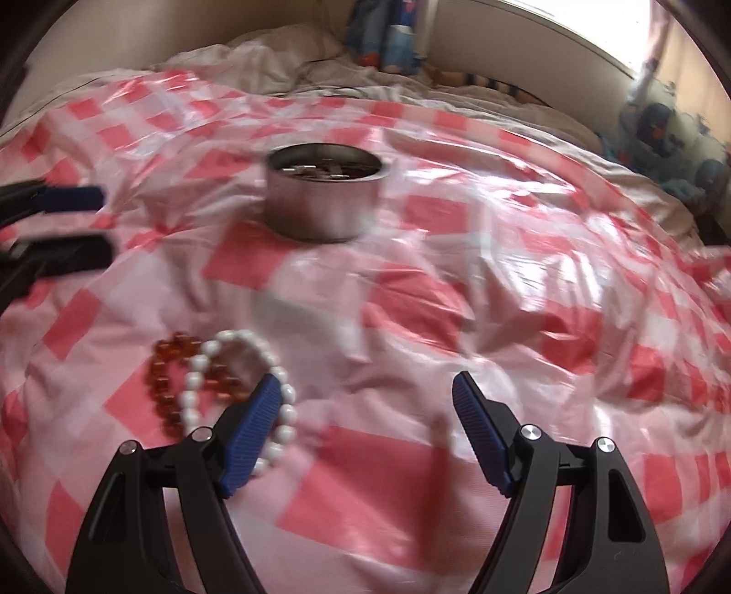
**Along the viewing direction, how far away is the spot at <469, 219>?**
about 221 mm

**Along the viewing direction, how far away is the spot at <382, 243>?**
about 199 mm

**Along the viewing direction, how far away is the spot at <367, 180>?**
about 176 mm

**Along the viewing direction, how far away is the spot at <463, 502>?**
about 85 mm

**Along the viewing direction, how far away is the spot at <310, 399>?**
about 125 mm

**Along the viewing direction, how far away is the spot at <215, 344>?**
about 129 mm

